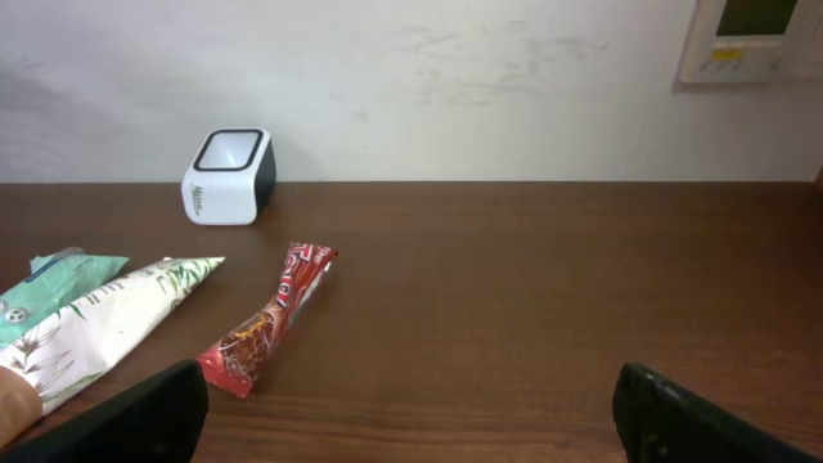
How far must you still advance to be level with the teal packet @ <70, 272>?
=> about 25.4 cm
Which side of the fingers is the snack @ <233, 360> on, and how far over?
=> left 12.9 cm
how far forward along the approach axis is the snack @ <233, 360> relative to the finger tips
=> about 16.4 cm
What left-right shift would put the TCP in line with the teal packet @ <70, 272>?
=> left 31.1 cm
